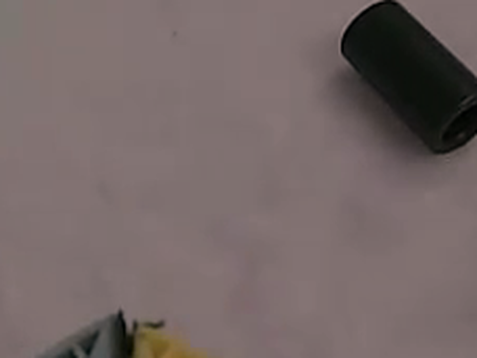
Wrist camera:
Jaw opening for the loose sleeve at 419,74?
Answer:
Somewhere near 0.7 inches.
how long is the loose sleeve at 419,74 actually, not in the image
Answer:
About 1.5 inches.
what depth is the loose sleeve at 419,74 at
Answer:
Roughly 8.0 inches.
